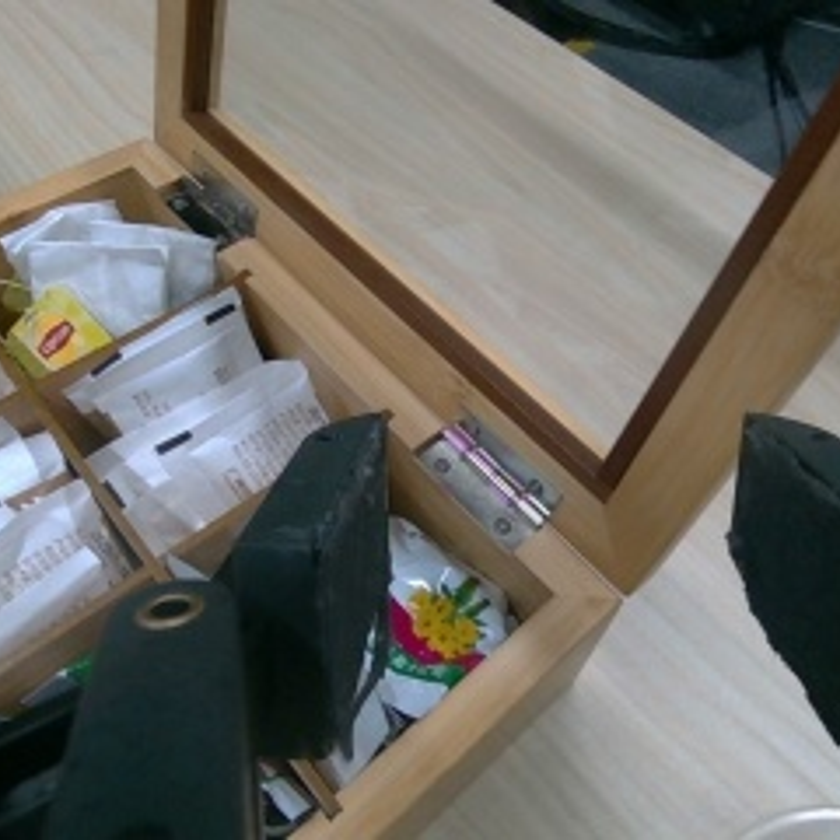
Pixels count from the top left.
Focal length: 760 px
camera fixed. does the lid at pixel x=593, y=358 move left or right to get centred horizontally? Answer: Left
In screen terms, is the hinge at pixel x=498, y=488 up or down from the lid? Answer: Down
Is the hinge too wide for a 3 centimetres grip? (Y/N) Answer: N
